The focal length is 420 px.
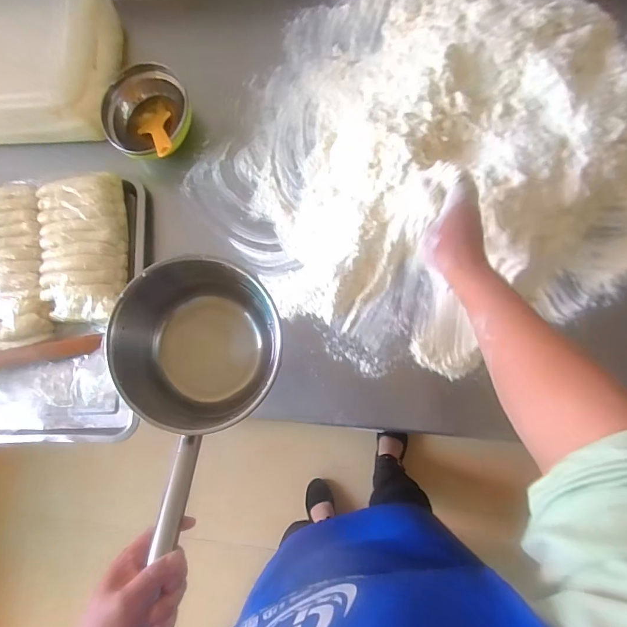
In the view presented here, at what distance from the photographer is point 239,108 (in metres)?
0.712

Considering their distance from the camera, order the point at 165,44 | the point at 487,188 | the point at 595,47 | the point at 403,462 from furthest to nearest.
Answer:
the point at 403,462 > the point at 165,44 > the point at 595,47 > the point at 487,188

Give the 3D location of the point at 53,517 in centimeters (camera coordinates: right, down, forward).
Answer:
(-123.0, 96.6, 176.4)

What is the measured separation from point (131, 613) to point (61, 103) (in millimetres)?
660

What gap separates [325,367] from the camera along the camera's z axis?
0.624 meters

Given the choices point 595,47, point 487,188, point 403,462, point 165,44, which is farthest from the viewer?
point 403,462

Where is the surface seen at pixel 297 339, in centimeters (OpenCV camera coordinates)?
(-2.7, 4.5, 63.8)

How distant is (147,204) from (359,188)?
34.9 centimetres

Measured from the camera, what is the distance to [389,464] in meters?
1.175

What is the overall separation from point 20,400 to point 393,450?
950 mm

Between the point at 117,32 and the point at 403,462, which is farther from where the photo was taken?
the point at 403,462

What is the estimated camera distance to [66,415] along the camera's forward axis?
0.639 meters

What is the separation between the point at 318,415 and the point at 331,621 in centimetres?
38.1

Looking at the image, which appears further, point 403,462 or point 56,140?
point 403,462

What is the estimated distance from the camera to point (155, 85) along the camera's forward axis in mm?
667

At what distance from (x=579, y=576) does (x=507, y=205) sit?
1.526ft

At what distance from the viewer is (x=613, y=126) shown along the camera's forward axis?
23.89 inches

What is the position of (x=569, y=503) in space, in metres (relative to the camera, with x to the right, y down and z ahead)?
(0.170, 0.129, 0.274)

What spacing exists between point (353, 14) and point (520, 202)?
397mm

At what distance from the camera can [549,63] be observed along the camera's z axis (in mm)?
607

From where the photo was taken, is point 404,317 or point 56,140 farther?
point 56,140

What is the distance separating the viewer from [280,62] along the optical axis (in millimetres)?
715

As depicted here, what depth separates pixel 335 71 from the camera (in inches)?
27.77
